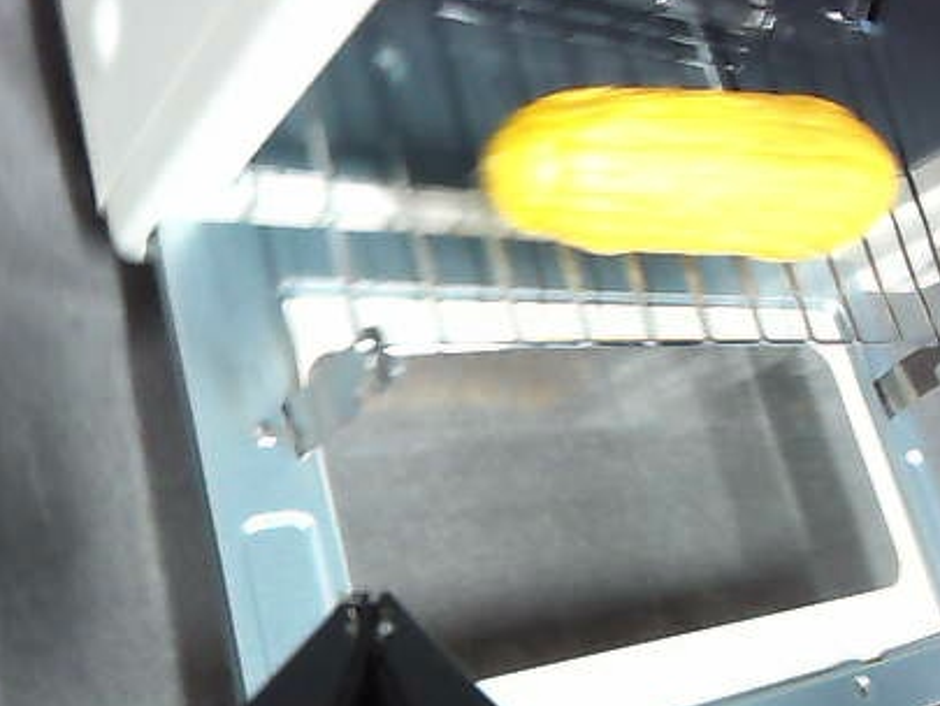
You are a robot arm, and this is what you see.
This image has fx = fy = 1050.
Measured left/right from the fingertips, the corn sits 6.0 centimetres right.
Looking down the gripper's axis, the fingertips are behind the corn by 17.1 centimetres.
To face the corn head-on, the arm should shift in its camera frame up.
